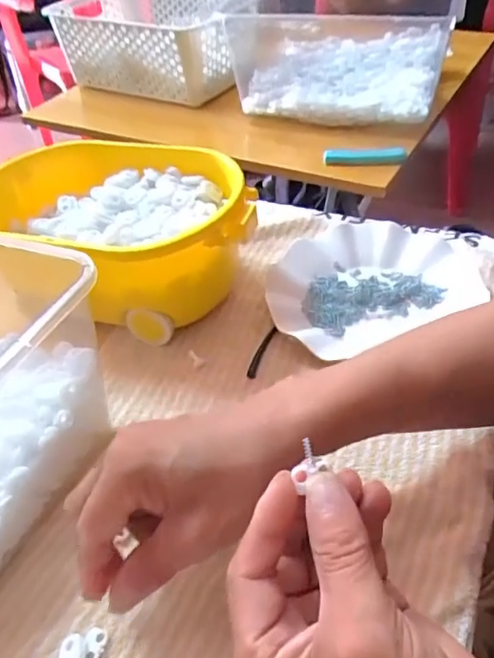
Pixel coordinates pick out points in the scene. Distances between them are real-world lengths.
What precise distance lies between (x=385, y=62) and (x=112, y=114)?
424 millimetres

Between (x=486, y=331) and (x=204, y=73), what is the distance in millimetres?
656

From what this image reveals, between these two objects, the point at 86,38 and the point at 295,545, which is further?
the point at 86,38

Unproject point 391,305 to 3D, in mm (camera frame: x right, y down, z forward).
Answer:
(126, -20, 477)

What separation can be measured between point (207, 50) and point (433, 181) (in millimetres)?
1011

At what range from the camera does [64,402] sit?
13.57 inches

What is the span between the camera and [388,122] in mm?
736

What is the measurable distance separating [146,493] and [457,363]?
0.195 m

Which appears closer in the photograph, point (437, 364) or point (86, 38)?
point (437, 364)

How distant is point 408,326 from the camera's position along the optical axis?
1.528 ft

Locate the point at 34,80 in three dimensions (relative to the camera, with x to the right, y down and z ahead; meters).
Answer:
(-0.657, -0.769, 1.751)

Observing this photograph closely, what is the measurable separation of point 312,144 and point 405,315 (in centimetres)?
37.0

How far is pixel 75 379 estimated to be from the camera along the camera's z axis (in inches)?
13.98

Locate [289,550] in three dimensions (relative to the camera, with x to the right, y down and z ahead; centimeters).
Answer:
(1.9, 9.8, 23.8)

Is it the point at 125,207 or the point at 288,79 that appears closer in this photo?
the point at 125,207

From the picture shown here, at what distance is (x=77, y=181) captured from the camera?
0.554 meters

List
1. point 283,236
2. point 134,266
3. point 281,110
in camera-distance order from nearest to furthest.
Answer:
point 134,266, point 283,236, point 281,110

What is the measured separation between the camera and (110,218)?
47.4 cm

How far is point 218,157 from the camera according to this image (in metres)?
0.497

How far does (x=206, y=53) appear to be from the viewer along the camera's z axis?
2.616 ft

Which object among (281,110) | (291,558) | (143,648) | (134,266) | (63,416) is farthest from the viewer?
(281,110)

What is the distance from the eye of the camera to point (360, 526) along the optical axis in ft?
0.679

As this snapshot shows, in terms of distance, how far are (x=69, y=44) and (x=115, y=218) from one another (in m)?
0.563
